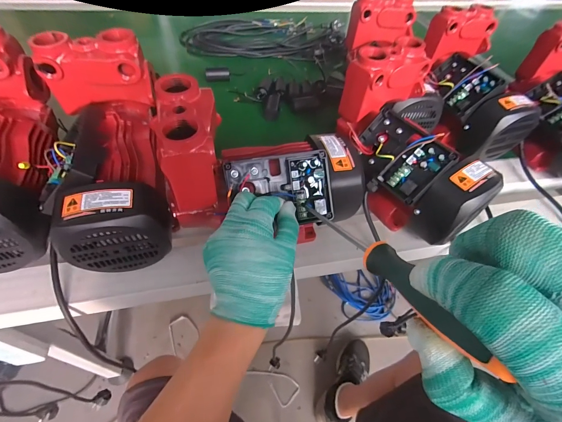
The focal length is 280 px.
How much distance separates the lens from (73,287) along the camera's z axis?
1.180 ft

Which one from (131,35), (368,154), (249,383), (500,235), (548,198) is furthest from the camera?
(249,383)

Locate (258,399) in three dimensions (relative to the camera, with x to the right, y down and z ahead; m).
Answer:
(-0.072, 0.608, 0.910)

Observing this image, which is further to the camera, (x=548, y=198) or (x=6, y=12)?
(x=6, y=12)

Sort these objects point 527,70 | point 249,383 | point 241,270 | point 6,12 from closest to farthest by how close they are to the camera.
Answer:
1. point 241,270
2. point 527,70
3. point 249,383
4. point 6,12

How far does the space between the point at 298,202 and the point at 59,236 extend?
0.256 m

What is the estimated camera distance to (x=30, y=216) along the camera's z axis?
0.329 m

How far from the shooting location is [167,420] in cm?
22.7

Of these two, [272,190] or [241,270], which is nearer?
[241,270]

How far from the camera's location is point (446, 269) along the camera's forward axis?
0.121m

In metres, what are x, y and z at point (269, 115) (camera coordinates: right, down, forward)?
(-0.023, -0.201, 0.595)

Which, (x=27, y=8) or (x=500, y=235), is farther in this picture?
(x=27, y=8)

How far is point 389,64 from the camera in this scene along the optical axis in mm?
370

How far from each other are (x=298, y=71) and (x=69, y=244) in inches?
22.69

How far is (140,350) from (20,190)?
871 millimetres

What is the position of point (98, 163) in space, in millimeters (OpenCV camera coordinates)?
(-210, -55, 327)

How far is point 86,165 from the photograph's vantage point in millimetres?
310

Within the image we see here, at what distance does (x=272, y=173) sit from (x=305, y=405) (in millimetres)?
888

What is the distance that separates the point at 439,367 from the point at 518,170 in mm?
589

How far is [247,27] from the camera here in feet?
2.910

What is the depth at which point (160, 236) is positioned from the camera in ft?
1.123

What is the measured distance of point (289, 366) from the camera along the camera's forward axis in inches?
38.80

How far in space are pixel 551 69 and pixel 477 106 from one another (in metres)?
0.199
